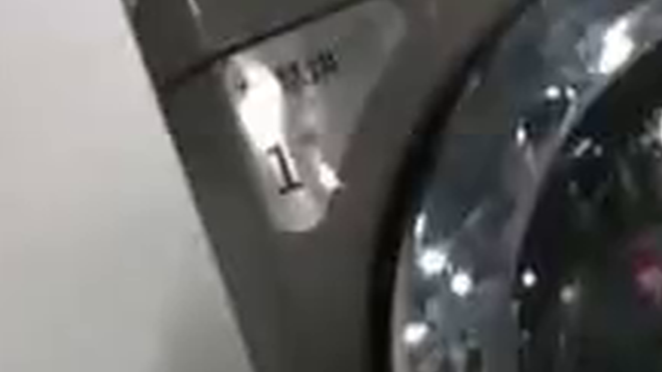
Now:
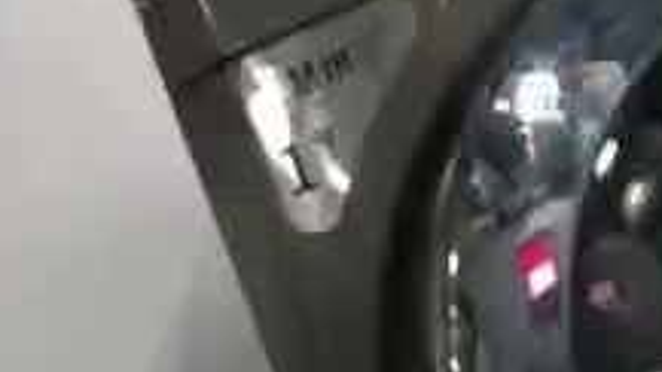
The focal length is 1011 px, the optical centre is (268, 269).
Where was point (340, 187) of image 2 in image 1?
[325, 186]
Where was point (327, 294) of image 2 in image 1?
[313, 292]
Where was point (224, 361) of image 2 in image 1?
[213, 362]
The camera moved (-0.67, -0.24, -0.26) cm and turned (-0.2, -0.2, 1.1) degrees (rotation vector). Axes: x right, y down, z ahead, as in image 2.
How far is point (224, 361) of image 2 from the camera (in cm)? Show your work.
Match in image 1: (213, 362)
Lens distortion: small
With the camera's turn undone = (213, 362) rotated by (0.2, 0.2, -1.1) degrees = (218, 359)
Shift in x = 218 − 224 = -6 px, too small to triangulate
Depth by eye ≈ 141.5 cm
